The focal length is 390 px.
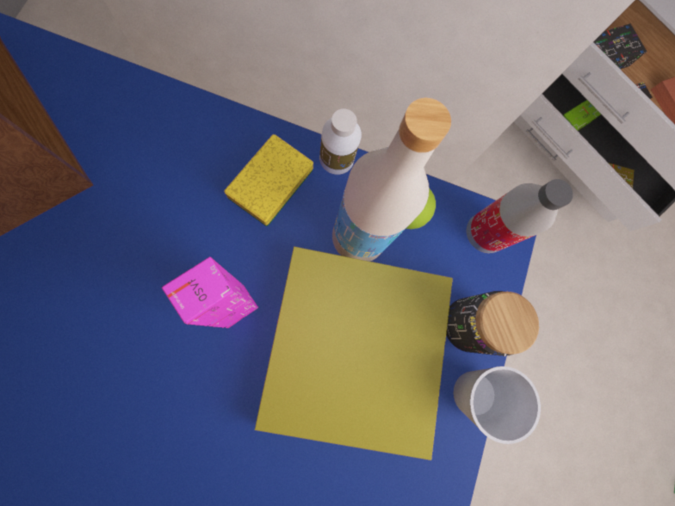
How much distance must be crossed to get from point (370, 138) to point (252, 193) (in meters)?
0.723

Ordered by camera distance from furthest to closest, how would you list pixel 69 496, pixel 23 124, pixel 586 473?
pixel 586 473 → pixel 23 124 → pixel 69 496

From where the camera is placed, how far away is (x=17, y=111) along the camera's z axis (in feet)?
1.711

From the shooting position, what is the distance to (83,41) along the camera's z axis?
1.497 m

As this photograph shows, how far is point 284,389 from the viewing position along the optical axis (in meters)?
0.461

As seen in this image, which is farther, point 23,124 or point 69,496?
point 23,124

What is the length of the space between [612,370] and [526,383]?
4.230 ft

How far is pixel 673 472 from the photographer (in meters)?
1.362

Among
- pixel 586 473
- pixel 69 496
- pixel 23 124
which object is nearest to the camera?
pixel 69 496

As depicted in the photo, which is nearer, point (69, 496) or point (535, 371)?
point (69, 496)

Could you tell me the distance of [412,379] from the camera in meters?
0.476

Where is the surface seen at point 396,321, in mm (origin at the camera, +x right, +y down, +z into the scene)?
(75, 87, 489)

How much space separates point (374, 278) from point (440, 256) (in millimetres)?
110

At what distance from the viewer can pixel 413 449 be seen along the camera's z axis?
460 mm

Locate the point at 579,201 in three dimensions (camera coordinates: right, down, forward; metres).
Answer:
(0.974, -0.206, 1.550)

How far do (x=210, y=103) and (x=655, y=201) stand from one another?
1.450 meters

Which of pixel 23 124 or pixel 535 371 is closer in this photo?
pixel 23 124

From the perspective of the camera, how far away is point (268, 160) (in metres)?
0.522

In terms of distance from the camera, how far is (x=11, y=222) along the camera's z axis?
1.597 feet

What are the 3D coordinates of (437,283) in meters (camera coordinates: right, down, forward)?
(0.131, 0.040, 0.505)

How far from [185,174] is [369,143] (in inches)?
29.52

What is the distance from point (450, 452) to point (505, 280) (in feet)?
0.790

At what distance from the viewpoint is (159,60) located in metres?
1.155
